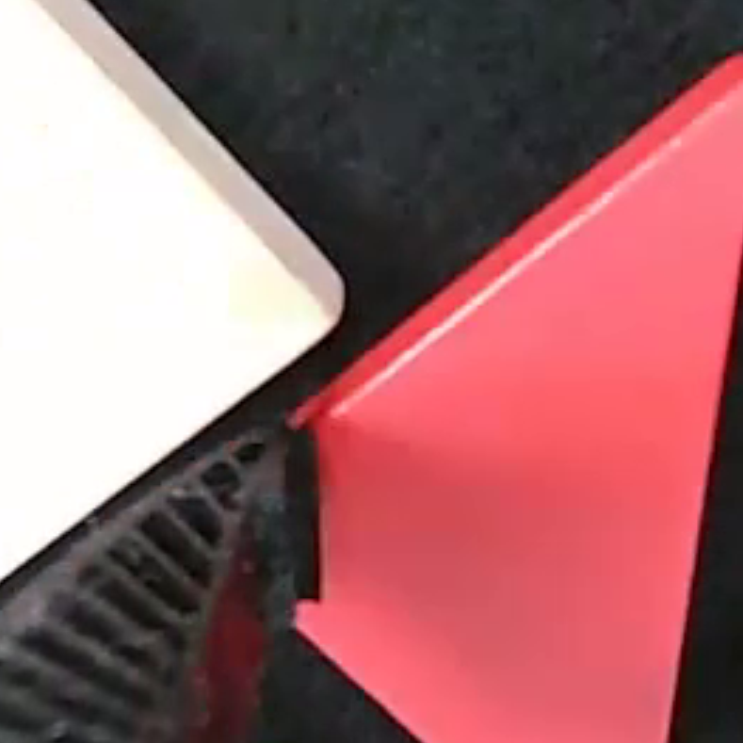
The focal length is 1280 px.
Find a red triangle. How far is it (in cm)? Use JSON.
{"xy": [512, 453], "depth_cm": 12.8}
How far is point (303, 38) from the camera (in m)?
0.111
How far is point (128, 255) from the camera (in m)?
0.118
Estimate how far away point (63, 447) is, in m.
0.128
